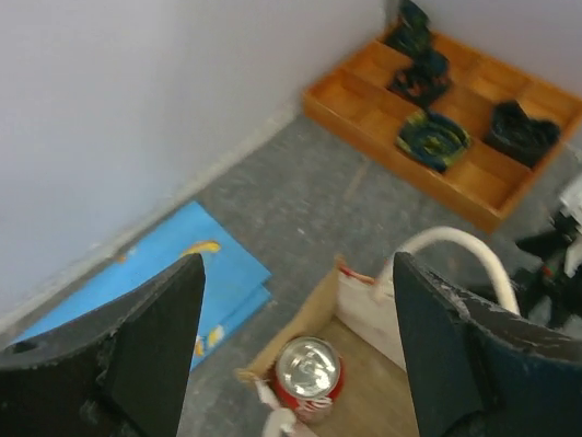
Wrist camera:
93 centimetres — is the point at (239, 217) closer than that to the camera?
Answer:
yes
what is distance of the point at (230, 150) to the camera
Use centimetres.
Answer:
Looks like 65.0 centimetres.
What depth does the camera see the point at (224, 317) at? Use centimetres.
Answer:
The point at (224, 317) sits about 52.5 centimetres away.
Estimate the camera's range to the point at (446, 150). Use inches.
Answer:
It's 22.8 inches away.
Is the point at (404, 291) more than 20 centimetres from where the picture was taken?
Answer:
no
